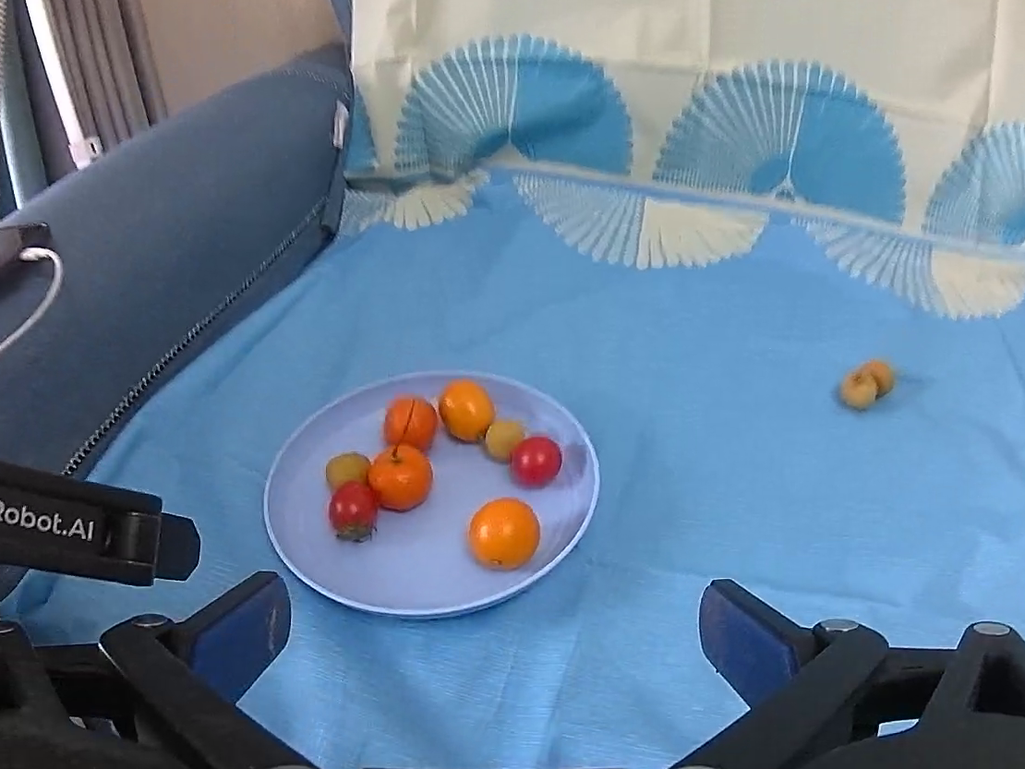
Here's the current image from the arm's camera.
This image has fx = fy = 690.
Width-wise, the round orange fruit at pixel (x=505, y=525) comes in at 3.6 cm.
Along the camera's viewing axis, the round orange fruit at pixel (x=505, y=525) is 34.4 cm out.
The actual distance between the cherry tomato at pixel (x=352, y=509) and the round orange fruit at pixel (x=505, y=525) is close to 8.6 cm.
The photo places the cherry tomato at pixel (x=352, y=509) at a depth of 36.7 cm.
